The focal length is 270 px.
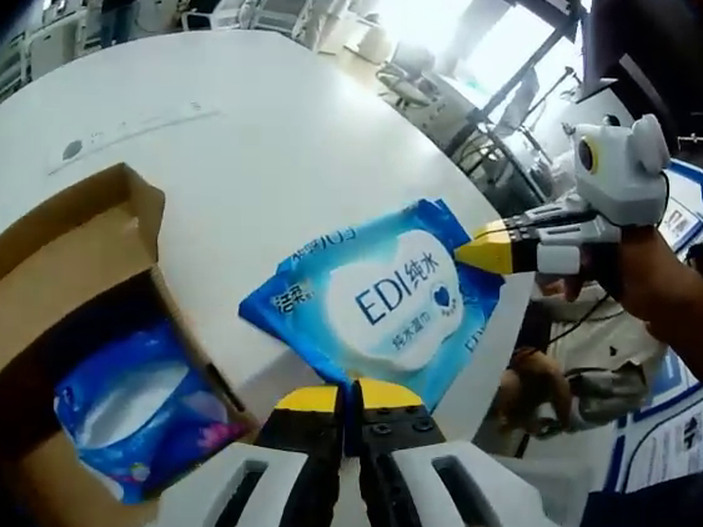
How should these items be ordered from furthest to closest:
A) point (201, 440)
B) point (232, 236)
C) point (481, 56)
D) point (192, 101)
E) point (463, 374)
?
point (481, 56), point (192, 101), point (463, 374), point (232, 236), point (201, 440)

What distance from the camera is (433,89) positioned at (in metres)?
2.19

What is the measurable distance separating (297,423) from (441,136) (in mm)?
2387

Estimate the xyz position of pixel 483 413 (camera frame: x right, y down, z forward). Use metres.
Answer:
(0.164, 0.186, 0.258)

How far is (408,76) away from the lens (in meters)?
2.09

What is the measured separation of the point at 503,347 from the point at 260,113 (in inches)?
20.69

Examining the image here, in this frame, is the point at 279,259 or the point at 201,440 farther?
the point at 279,259

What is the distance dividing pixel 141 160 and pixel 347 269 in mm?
298

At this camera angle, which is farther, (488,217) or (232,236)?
(488,217)

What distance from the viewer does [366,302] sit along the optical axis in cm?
13.3

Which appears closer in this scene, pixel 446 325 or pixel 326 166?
pixel 446 325

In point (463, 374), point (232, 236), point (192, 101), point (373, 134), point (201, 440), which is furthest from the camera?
point (373, 134)

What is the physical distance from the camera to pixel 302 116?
1.313 feet

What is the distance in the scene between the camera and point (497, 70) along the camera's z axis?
2818mm

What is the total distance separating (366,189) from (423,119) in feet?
7.27

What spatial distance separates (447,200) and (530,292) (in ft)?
0.84

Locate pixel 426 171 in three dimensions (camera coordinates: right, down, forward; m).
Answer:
(0.146, -0.179, 0.479)

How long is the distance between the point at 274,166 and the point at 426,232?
222 millimetres

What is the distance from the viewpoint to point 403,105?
2.20 meters

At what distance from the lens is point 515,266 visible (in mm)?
156

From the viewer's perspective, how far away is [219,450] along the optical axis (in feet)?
0.43

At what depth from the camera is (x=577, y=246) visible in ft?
0.40

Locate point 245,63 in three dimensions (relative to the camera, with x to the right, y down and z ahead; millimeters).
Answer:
(-246, -466, 444)
